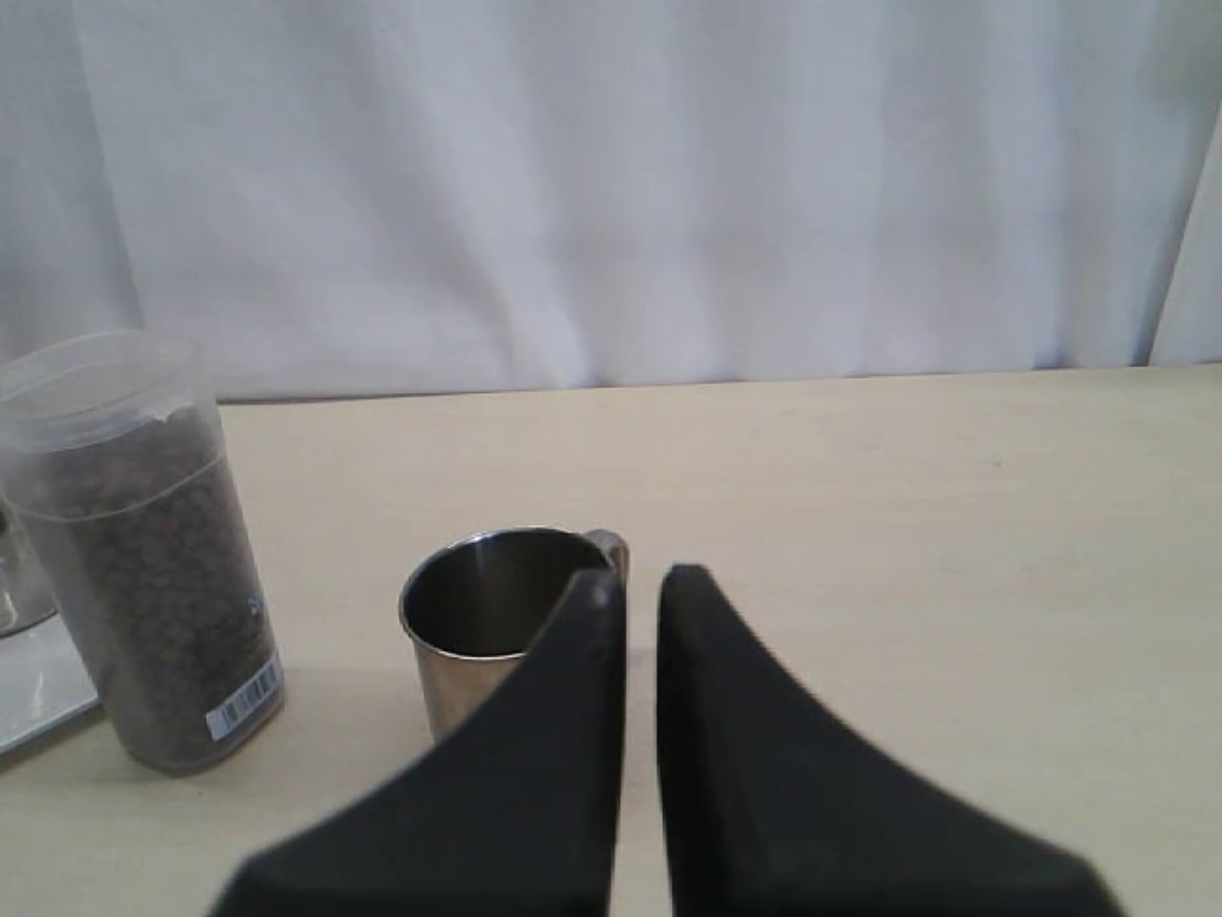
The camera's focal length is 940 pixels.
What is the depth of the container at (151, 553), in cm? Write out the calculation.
True size: about 18.4 cm
Edge pixels: (82, 340), (188, 774)
Size in pixels = sqrt((188 - 82)^2 + (774 - 340)^2) = 447 px
Depth = focal length * true size / size in pixels = 940 * 18.4 / 447 = 38.7 cm
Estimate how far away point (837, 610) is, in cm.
45.1
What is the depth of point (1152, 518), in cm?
50.0
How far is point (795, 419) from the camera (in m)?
0.639
